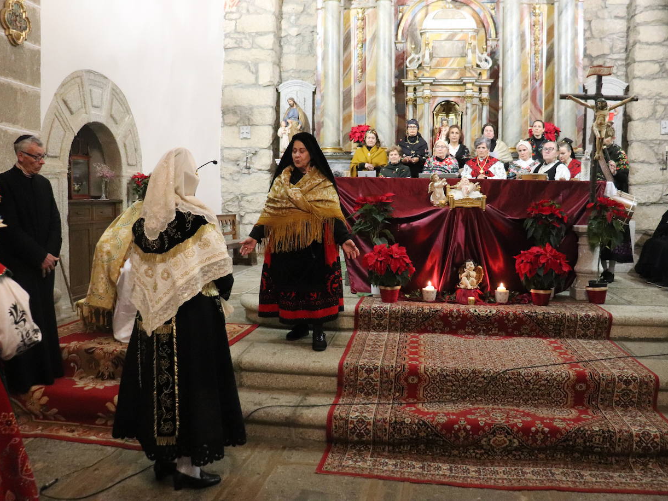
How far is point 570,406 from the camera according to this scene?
3.53 metres

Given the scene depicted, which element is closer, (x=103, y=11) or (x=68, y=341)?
(x=68, y=341)

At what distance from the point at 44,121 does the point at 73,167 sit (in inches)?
37.5

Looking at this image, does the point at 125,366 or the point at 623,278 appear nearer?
the point at 125,366

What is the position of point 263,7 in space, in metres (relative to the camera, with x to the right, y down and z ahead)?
(-1.08, -3.76, 9.12)

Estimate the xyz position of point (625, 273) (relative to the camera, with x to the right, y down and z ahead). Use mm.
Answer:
(4041, 315, 8231)

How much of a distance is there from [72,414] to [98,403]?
207 mm

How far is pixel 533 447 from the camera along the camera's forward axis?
318 centimetres

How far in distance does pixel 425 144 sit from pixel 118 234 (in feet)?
14.2

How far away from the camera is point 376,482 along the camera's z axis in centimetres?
292

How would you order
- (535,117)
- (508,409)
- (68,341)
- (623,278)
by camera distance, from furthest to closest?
(535,117), (623,278), (68,341), (508,409)

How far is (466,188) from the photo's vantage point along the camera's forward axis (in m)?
5.09

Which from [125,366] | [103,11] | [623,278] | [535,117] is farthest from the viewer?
[535,117]

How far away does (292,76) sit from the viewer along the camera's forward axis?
9627 mm

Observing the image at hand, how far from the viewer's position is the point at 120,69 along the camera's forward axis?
6300 mm

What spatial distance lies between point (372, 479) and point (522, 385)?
117cm

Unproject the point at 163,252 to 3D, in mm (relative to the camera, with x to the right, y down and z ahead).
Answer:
(-763, 9, 2636)

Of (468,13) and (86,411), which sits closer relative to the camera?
(86,411)

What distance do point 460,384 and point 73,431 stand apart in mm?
2337

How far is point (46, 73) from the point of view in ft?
16.6

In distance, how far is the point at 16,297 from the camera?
2004 mm

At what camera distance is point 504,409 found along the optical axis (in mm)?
3452

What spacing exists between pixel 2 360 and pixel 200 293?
0.82 meters
